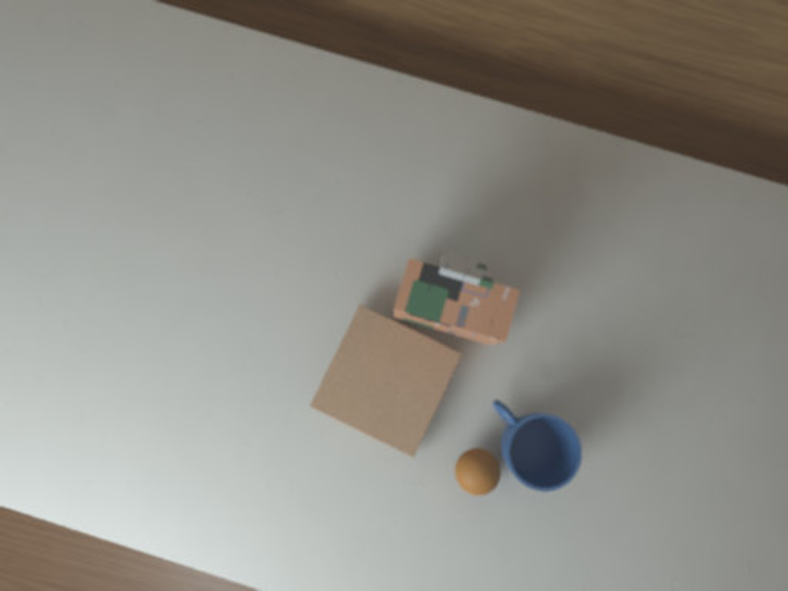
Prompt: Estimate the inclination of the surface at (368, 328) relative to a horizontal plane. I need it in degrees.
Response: 0 degrees

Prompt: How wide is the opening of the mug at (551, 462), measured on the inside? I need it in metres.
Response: 0.08m

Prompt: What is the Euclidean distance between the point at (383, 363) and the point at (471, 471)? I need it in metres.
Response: 0.17m

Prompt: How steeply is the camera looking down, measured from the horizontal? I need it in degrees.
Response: 83 degrees

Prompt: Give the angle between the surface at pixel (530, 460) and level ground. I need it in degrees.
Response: 0 degrees

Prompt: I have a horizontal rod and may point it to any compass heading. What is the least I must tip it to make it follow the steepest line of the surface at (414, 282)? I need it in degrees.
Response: 0 degrees

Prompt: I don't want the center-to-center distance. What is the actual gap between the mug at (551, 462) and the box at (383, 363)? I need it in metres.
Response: 0.06m

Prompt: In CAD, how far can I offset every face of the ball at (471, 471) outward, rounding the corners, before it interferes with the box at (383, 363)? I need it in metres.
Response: 0.05m

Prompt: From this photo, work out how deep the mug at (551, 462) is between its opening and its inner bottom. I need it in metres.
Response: 0.06m

